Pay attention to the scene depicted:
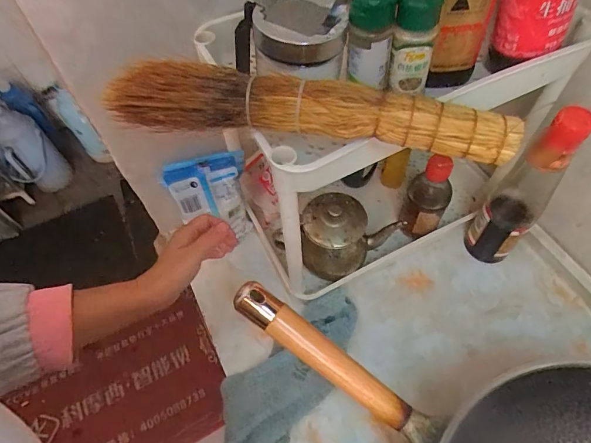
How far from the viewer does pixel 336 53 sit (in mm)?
325

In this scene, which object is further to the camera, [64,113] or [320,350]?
[64,113]

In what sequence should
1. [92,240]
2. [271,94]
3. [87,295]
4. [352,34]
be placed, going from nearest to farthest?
[271,94], [352,34], [87,295], [92,240]

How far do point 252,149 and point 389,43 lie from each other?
9.42 inches

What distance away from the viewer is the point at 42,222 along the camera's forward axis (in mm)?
1558

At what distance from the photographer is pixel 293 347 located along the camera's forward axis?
354mm

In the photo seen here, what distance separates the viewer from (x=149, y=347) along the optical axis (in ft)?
4.018

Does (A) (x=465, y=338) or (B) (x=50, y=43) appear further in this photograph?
(A) (x=465, y=338)

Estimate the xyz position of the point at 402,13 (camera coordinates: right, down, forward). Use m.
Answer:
(0.086, -0.167, 0.313)

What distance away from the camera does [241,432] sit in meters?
0.462

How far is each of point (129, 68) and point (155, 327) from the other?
1.093m

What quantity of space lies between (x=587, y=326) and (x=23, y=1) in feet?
2.365

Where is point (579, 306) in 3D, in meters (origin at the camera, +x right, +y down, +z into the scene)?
(0.388, 0.116, 0.532)

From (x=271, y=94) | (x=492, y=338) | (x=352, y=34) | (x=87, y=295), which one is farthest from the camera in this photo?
(x=492, y=338)

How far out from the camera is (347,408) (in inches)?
19.18

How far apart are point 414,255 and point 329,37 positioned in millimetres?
373

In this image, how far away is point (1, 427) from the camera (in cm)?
18.6

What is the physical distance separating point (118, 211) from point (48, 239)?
0.962ft

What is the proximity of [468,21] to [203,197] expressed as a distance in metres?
0.367

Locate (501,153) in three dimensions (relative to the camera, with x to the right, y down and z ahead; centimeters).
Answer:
(14.4, -4.7, 27.3)

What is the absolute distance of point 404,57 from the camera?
34.1 cm

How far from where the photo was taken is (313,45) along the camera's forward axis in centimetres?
30.3

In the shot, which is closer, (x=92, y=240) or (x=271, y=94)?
(x=271, y=94)
